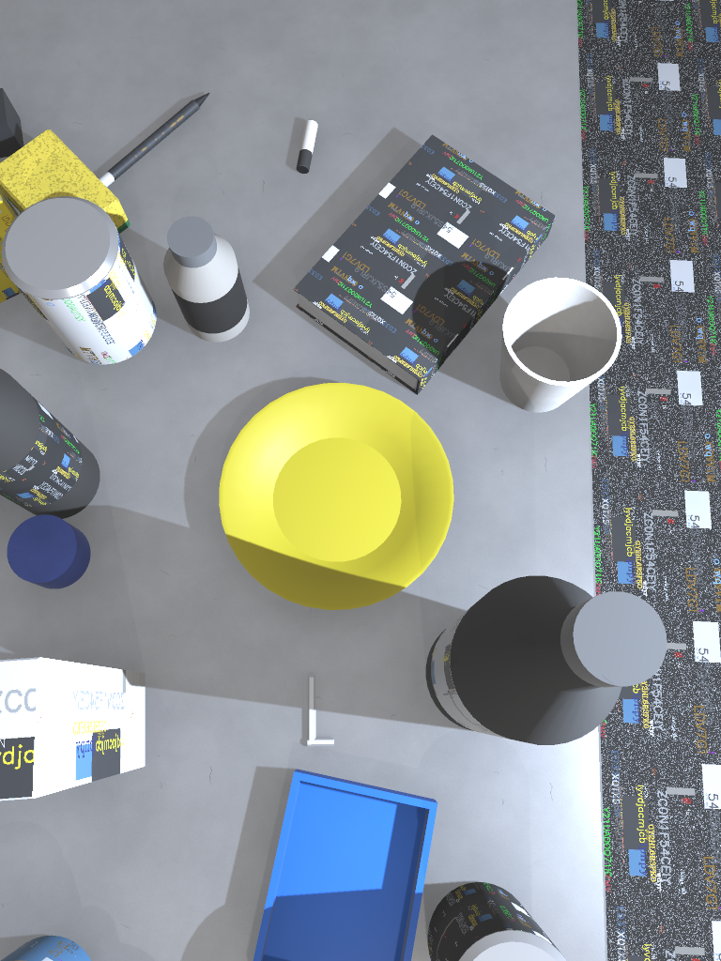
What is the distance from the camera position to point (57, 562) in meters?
0.539

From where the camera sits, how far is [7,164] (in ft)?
2.020

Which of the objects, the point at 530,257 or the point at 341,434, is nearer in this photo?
the point at 341,434

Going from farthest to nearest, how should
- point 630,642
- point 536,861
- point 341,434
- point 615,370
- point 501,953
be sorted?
1. point 615,370
2. point 341,434
3. point 536,861
4. point 501,953
5. point 630,642

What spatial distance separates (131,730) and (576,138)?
0.564 meters

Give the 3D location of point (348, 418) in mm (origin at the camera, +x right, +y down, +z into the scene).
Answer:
(-9, -45, 587)

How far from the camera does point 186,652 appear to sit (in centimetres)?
55.3

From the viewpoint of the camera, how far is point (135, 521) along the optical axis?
57.7cm

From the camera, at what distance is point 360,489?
1.902 ft

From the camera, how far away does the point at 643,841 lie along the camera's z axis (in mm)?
1094

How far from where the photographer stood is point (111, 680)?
47.1 centimetres

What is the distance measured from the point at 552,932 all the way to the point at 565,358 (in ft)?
1.271

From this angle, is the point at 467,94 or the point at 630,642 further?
the point at 467,94

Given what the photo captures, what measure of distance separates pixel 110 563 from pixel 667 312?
1047 mm

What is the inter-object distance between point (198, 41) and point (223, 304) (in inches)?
11.10

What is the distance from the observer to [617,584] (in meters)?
1.187

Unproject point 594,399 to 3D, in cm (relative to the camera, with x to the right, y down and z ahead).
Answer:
(36.5, -12.7, 126.4)
